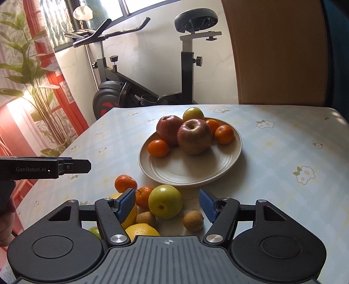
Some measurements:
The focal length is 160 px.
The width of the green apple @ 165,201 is 1.8 inches.
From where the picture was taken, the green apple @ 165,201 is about 7.9 inches away.
